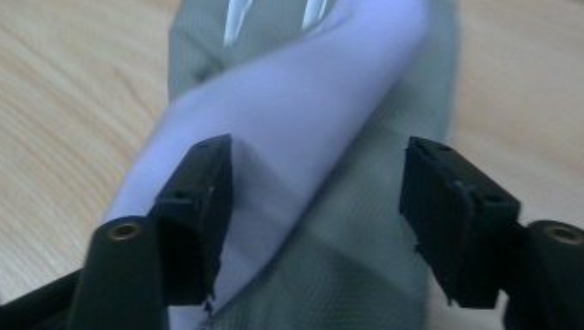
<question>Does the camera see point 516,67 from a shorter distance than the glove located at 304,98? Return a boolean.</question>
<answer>false</answer>
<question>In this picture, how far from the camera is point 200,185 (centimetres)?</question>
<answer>7.0 centimetres</answer>
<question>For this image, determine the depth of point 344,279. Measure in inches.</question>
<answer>3.7 inches</answer>
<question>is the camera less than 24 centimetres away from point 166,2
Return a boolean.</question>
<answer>true</answer>
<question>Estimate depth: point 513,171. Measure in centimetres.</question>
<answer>14.3 centimetres</answer>
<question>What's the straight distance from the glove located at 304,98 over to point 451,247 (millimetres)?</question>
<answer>47 millimetres</answer>
